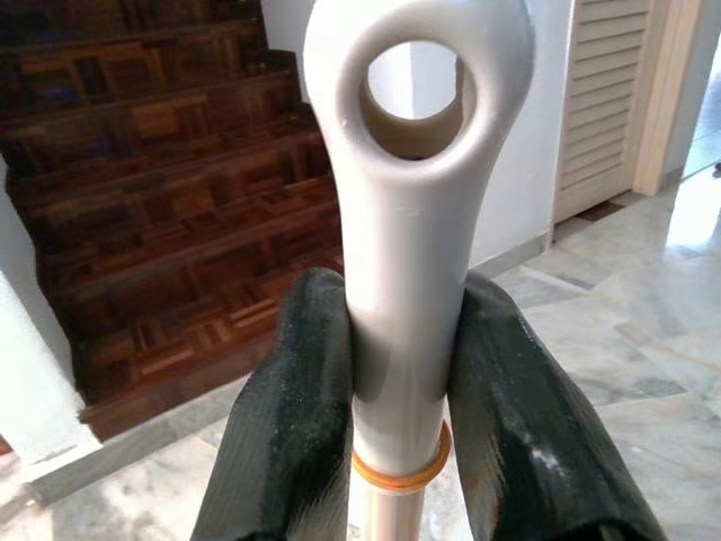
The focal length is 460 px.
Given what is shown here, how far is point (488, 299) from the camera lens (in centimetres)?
8.3

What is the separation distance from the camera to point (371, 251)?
0.228 feet

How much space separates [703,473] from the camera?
0.84 m

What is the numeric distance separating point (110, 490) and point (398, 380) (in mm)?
1067

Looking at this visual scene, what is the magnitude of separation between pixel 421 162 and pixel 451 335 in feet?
0.11

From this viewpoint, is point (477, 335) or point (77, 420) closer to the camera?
point (477, 335)

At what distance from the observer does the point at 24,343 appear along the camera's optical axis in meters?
0.78

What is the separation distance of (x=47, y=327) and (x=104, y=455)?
0.28 metres

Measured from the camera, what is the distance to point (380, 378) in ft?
0.28

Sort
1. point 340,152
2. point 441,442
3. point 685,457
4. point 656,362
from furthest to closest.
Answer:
point 656,362 → point 685,457 → point 441,442 → point 340,152

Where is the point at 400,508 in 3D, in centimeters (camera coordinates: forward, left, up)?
(11.4, -0.9, -6.0)

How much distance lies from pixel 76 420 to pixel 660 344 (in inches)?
50.62

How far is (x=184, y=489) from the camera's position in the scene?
89.8 cm

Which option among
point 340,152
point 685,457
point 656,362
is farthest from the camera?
point 656,362

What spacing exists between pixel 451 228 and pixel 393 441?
0.169ft

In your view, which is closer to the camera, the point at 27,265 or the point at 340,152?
the point at 340,152

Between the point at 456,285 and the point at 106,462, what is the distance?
1081 mm

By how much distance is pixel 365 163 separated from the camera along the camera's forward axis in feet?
0.20

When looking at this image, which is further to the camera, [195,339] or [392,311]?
[195,339]

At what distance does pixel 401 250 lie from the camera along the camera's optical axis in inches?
2.63

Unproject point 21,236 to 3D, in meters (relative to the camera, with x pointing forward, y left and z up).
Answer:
(1.002, 0.750, 0.068)

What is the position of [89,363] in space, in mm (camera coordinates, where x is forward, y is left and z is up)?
(993, 599, -208)

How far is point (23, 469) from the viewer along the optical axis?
2.882ft
